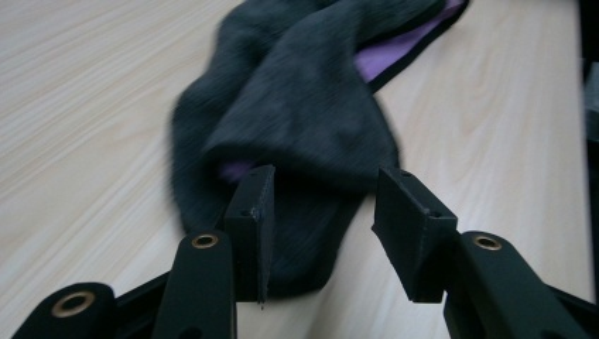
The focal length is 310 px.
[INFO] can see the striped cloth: no
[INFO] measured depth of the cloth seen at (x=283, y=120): 14 centimeters
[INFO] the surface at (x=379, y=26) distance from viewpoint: 21 centimeters
